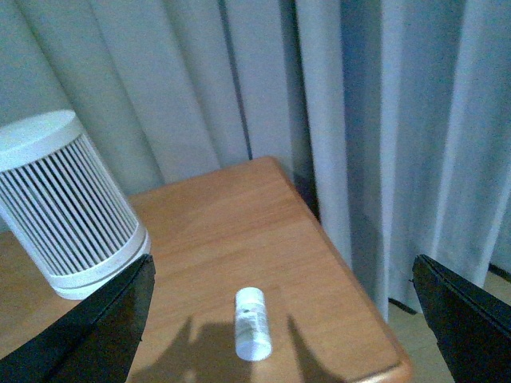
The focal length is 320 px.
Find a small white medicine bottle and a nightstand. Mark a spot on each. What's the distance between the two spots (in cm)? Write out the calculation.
Small white medicine bottle: at (253, 323), depth ≈ 25.9 cm
Nightstand: at (240, 231), depth ≈ 40.2 cm
Difference across the image ≈ 6.1 cm
Depth difference = 40.2 - 25.9 = 14.3 cm
Total distance = sqrt(difference across the image^2 + depth difference^2) = sqrt(6.1^2 + 14.3^2) = 15.5 cm
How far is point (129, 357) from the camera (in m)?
0.087
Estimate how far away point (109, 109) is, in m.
0.457
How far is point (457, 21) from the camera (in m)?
0.432
